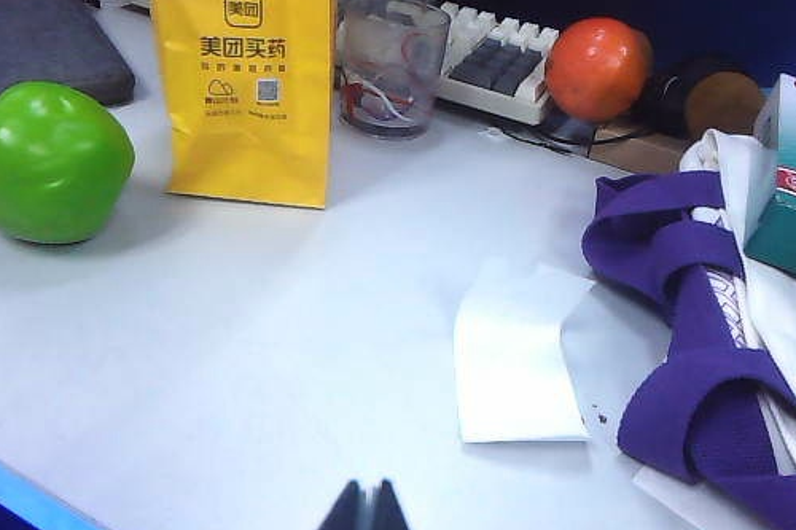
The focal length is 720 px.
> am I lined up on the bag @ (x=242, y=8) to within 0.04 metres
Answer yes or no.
No.
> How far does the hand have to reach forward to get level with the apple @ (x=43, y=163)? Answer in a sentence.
Only counting the approach direction, the apple @ (x=43, y=163) is forward of the fingertip plane by 0.237 metres.
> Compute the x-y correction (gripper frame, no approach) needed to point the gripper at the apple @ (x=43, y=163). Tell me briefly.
Move the gripper 0.180 metres left and 0.077 metres down.
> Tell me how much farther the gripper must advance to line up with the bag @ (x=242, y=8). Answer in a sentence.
Looking down the gripper's axis, the fingertips are behind the bag @ (x=242, y=8) by 0.317 metres.
